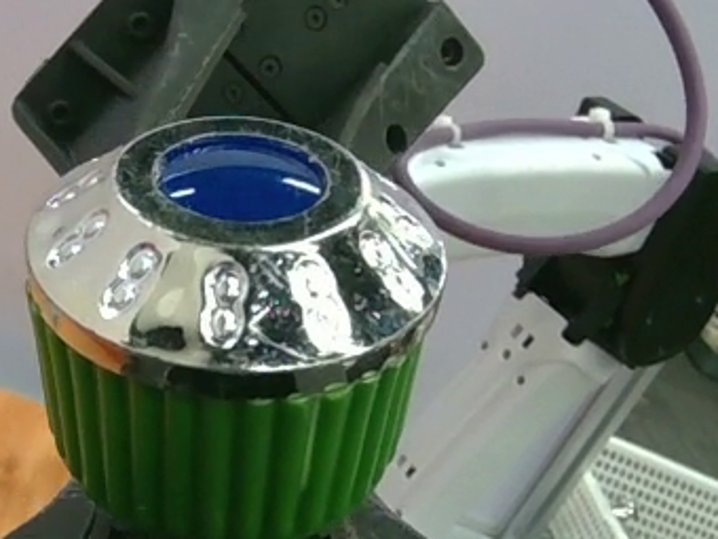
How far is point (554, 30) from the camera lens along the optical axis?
77.2 centimetres

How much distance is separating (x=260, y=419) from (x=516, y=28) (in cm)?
73.3

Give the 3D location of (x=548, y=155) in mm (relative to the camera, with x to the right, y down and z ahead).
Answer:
(87, -53, 457)

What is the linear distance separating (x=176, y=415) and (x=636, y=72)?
0.770 m

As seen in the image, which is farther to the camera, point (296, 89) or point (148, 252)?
point (296, 89)

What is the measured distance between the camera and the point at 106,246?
79 mm

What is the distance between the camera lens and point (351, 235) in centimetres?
8.6

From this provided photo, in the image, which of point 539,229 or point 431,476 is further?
point 431,476

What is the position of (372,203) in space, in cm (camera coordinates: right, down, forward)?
(0.1, -0.6, 9.1)

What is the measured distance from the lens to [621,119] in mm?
516

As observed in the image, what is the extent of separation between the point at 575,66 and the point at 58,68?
0.621 metres

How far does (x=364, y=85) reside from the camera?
0.256 m

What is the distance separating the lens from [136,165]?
90mm

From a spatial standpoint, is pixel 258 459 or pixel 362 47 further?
pixel 362 47

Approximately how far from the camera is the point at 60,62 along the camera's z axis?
226mm

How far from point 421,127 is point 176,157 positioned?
0.163 metres

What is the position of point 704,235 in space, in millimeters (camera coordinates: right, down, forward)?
(174, -16, 499)

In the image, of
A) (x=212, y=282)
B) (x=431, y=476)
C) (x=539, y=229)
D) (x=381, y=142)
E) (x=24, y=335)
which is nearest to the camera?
(x=212, y=282)

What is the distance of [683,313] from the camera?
52.8cm

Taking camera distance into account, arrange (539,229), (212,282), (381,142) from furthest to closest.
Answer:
(539,229)
(381,142)
(212,282)

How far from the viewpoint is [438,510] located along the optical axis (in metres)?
0.569

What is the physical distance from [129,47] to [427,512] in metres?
0.409
